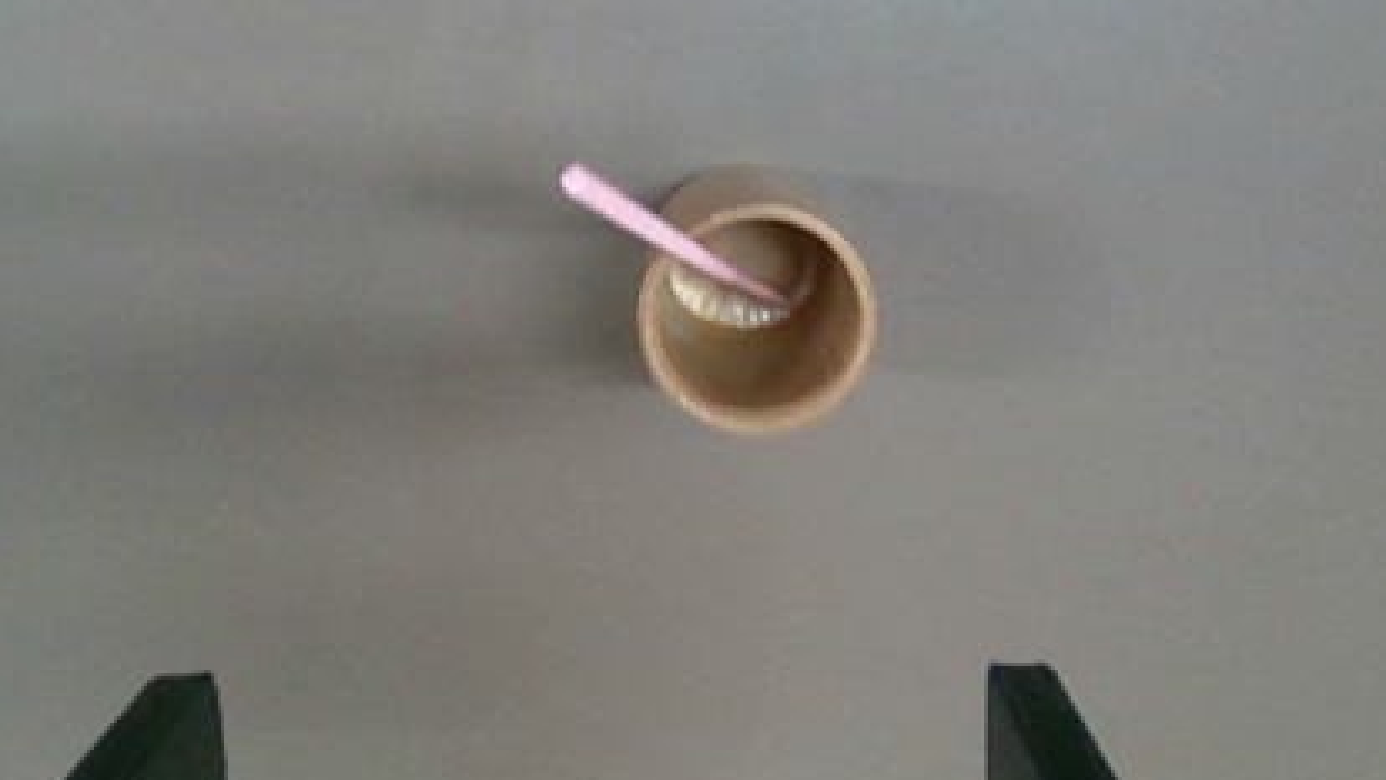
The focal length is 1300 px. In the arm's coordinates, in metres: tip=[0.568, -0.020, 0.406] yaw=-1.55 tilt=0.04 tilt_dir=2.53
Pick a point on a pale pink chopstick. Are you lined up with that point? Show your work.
Pale pink chopstick: pixel (667, 232)
Going straight down, the gripper lands at: (670, 271)
Gap right in the picture: about 0.000 m
Gap up in the picture: about 0.016 m
Picture right, in the arm's axes = (cos(yaw), sin(yaw)) = (cos(-1.55), sin(-1.55)) = (0.021, -1.000)
Picture up, in the arm's axes = (-sin(yaw), cos(yaw)) = (1.000, 0.021)
Move = gap right * picture right + gap up * picture up = 0.000 * (0.021, -1.000) + 0.016 * (1.000, 0.021) = (0.016, 0.000) m
New position = tip + move = (0.568, -0.020) + (0.016, 0.000) = (0.584, -0.020) m
Distance to move = sqrt(0.016^2 + 0.000^2) = 0.016 m
Lined up (within 0.02 m)? 0.016 < 0.02, so yes
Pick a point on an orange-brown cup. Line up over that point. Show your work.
Orange-brown cup: pixel (758, 319)
Going straight down, the gripper lands at: (670, 271)
Gap right in the picture: about 0.034 m
Gap up in the picture: about -0.043 m
Picture right, in the arm's axes = (cos(yaw), sin(yaw)) = (cos(-1.55), sin(-1.55)) = (0.021, -1.000)
Picture up, in the arm's axes = (-sin(yaw), cos(yaw)) = (1.000, 0.021)
Move = gap right * picture right + gap up * picture up = 0.034 * (0.021, -1.000) + (-0.043) * (1.000, 0.021) = (-0.042, -0.035) m
New position = tip + move = (0.568, -0.020) + (-0.042, -0.035) = (0.526, -0.055) m
Distance to move = sqrt((-0.042)^2 + (-0.035)^2) = 0.055 m
Lined up before the move (within 0.02 m)? 0.055 >= 0.02, so no
